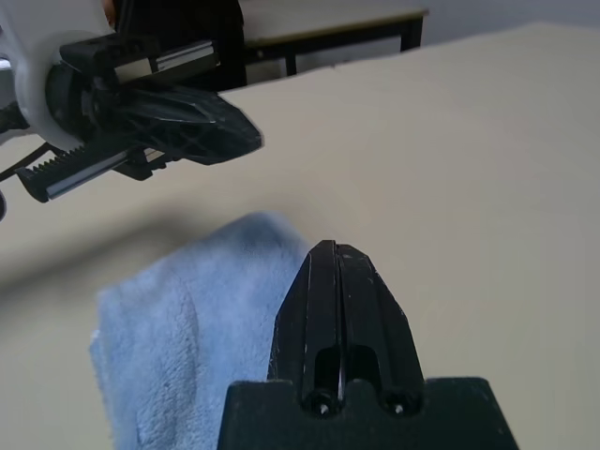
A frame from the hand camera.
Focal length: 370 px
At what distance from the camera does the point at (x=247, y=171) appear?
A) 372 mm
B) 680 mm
A)
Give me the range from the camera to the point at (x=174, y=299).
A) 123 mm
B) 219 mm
B)
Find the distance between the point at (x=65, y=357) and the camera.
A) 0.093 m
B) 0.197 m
B)
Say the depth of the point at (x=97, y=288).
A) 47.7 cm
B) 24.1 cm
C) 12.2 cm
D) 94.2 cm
B)
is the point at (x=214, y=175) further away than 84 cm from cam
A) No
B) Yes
A)
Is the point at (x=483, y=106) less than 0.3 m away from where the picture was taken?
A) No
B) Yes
A)
